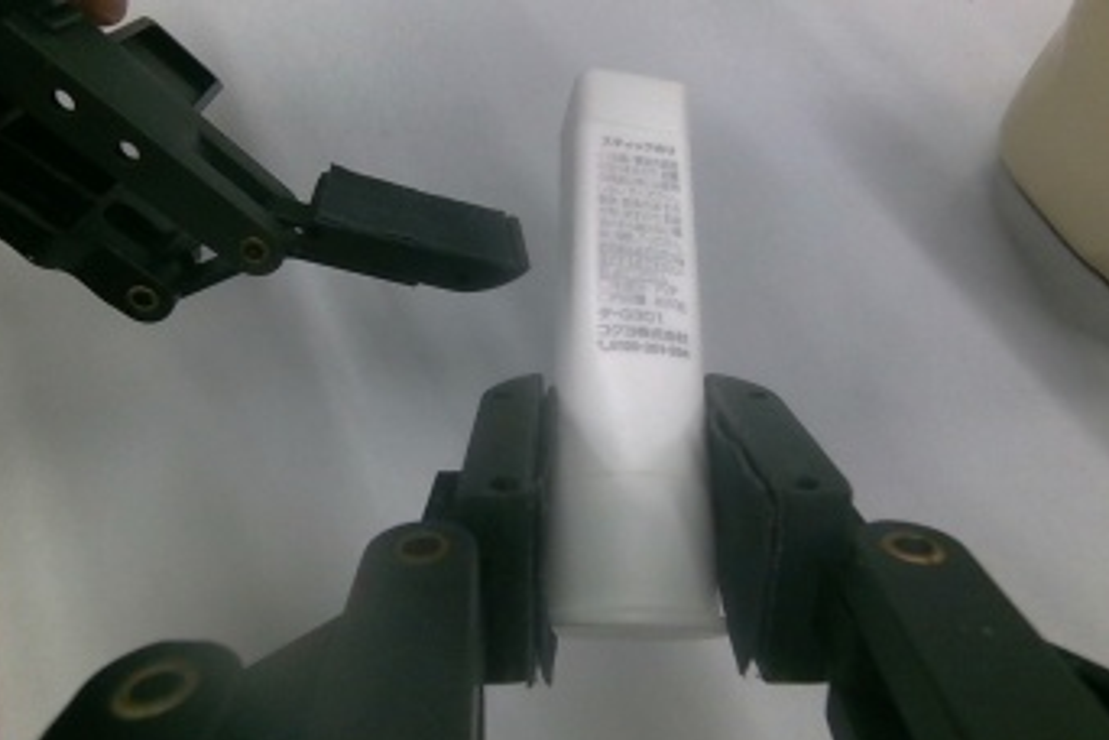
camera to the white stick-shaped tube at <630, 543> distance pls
7.5 centimetres
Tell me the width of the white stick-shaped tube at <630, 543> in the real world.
1.6 centimetres
